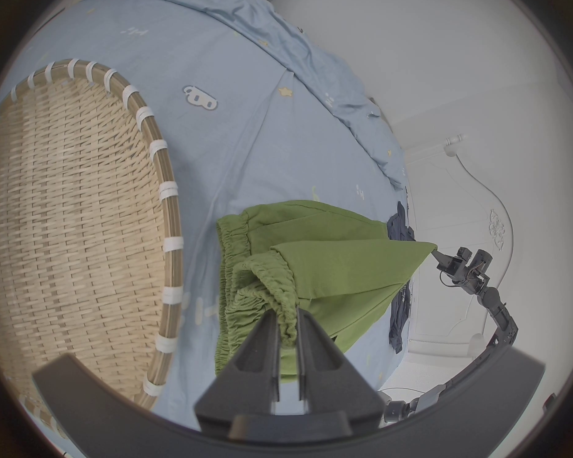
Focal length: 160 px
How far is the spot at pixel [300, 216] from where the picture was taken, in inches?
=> 8.9 inches
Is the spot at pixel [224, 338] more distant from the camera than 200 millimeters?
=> no
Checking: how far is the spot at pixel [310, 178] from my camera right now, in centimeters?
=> 27.1 centimeters
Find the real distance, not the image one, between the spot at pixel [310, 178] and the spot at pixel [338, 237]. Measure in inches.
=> 4.6 inches
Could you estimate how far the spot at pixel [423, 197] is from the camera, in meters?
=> 0.858 meters
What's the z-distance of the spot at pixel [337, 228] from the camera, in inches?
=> 11.0 inches
